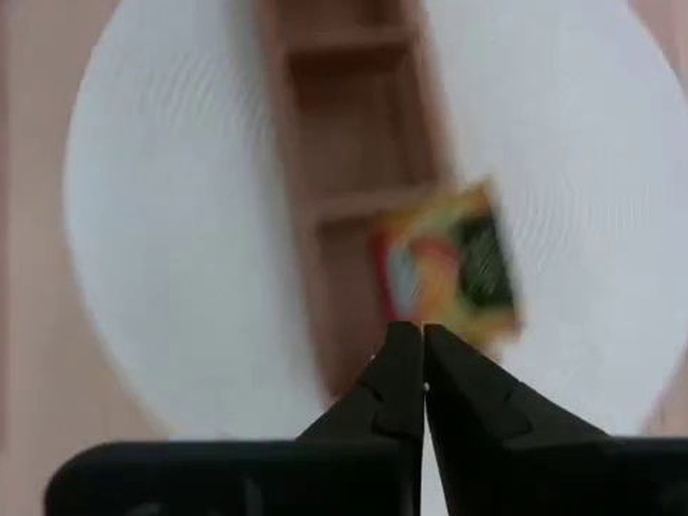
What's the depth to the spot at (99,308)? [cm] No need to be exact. 23 centimeters
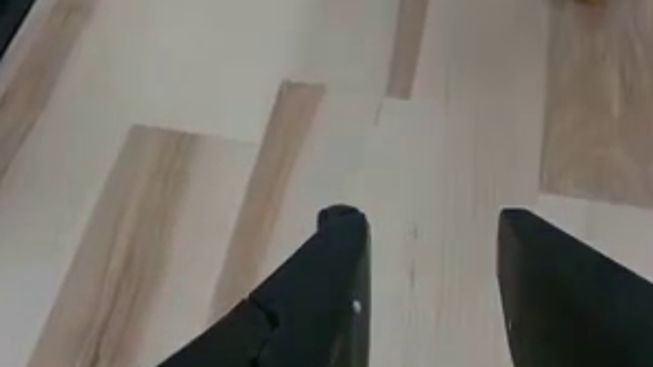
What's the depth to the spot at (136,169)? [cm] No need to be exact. 22 centimeters
